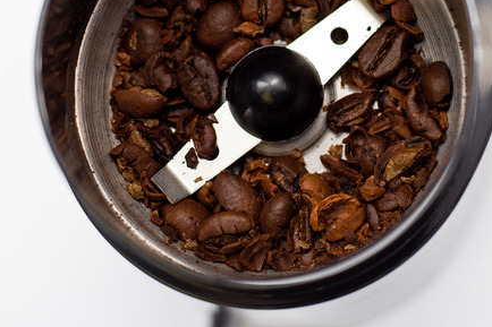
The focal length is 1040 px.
how long the grinder blade in real life
Report lengths in millimetres.
Approx. 58 mm

Planning a pinch grasp: is the grinder blade narrower than the 30 mm finger gap? Return a boolean.
True

From this vantage point, how far off is the grinder blade in millimetres?
Approx. 217 mm

